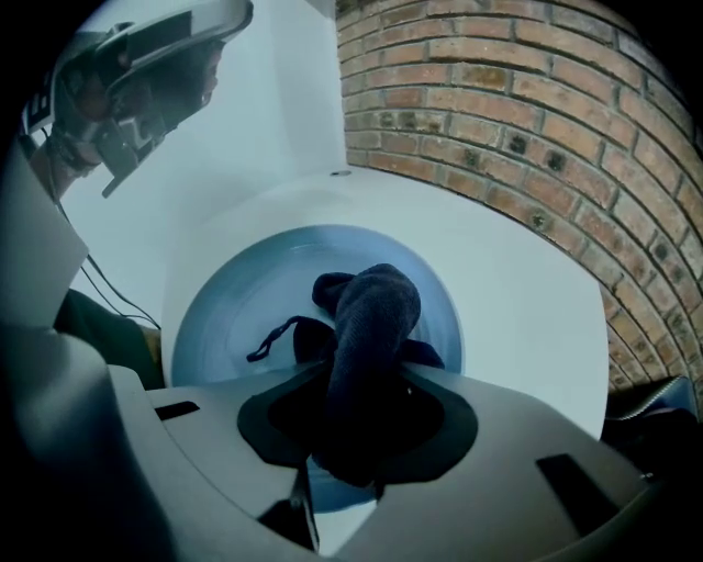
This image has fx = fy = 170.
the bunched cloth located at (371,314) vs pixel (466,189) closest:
bunched cloth located at (371,314)
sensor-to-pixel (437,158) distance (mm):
343
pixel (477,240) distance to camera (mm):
235
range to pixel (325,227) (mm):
208
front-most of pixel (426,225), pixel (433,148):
pixel (426,225)
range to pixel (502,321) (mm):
144
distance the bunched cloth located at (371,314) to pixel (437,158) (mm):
454
